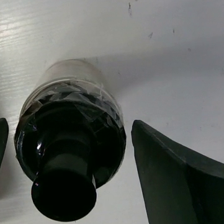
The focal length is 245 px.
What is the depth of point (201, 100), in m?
0.223
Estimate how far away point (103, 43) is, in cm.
21.2
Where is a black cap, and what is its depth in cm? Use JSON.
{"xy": [69, 152], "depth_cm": 9.5}
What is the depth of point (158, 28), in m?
0.208
